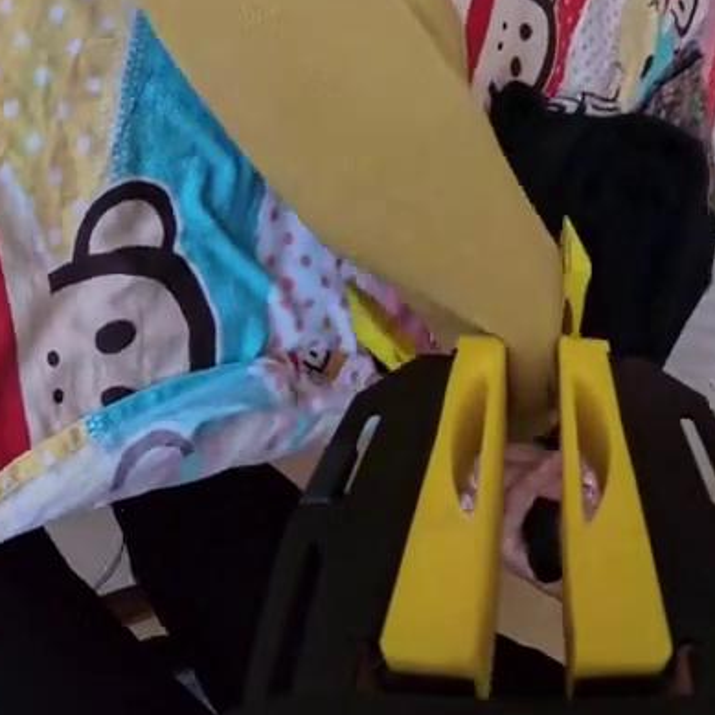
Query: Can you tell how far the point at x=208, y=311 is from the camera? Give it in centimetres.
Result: Approximately 32.2 centimetres
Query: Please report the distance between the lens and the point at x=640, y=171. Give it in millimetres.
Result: Approximately 372 millimetres
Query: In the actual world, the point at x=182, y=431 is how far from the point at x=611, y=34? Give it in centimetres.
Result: Approximately 61.9 centimetres
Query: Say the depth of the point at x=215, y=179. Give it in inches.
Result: Approximately 11.9 inches
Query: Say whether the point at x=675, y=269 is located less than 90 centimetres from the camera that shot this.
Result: Yes
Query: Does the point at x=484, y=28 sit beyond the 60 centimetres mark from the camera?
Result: No
